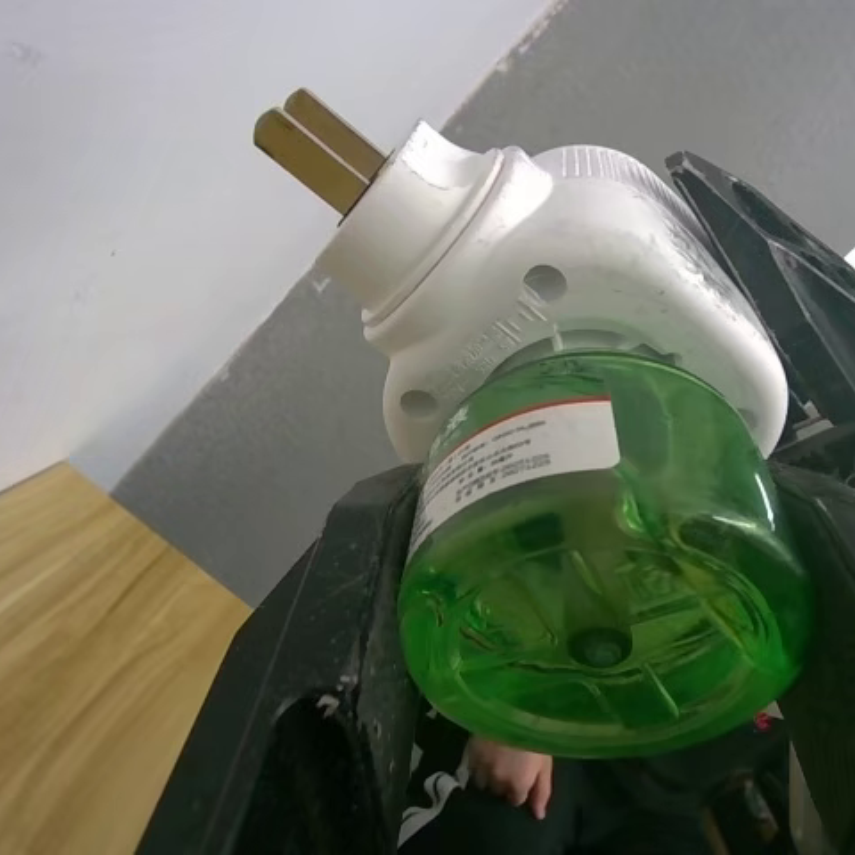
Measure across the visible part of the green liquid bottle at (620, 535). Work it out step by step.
Physical span ≈ 4.6 cm
Endpoints: (574, 755), (657, 363)
Apparent span = √((657 − 574)² + (755 − 363)²) = 401 px
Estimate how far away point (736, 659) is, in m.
0.07
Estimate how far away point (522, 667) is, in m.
0.07
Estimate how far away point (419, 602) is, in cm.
6.9
